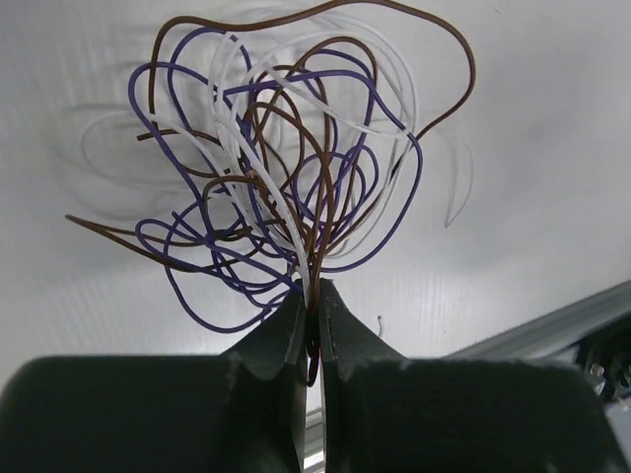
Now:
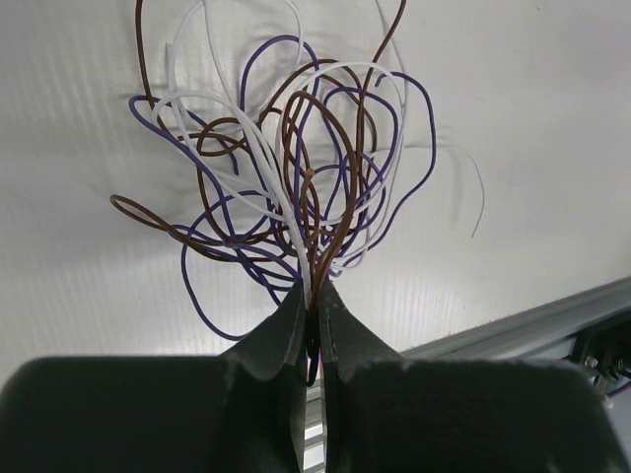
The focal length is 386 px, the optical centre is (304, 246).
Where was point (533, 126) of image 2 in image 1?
[506, 139]
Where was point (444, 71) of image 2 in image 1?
[391, 96]
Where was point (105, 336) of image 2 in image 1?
hidden
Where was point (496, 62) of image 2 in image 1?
[453, 78]
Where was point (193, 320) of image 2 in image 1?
hidden
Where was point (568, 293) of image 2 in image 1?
[566, 302]
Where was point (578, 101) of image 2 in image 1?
[557, 106]
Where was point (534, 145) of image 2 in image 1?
[509, 158]
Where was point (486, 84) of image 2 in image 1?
[444, 103]
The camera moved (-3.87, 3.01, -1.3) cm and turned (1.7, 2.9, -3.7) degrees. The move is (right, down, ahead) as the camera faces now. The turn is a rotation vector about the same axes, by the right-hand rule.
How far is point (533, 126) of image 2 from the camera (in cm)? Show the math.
Match in image 1: (506, 139)
Lens distortion: too large to triangulate
Depth ~ 25.5 cm
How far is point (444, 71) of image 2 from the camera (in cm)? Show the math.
Match in image 1: (391, 96)
Lens distortion: small
With the camera's turn undone = (391, 96) rotated by (-1.7, -2.9, 3.7) degrees = (379, 116)
Shift in x = 379 - 444 = -65 px
Pixels from centre = 379 - 304 = 75 px
Depth = (focal length * move right - pixels from centre * move ahead) / shift = (386 * (-3.87) - 75 * (-1.3)) / (-65) = (-1493.82 - (-97.5)) / (-65) = -1396.32 / (-65) = 21.5 cm
